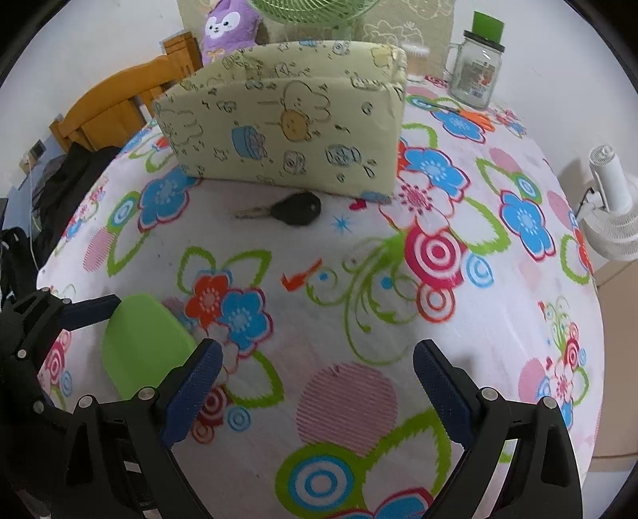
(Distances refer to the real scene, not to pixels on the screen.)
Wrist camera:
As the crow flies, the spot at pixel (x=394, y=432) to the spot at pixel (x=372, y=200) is 166 mm.
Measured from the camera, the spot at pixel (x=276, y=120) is 135 mm away.
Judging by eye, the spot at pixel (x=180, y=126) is 153 mm from the camera.
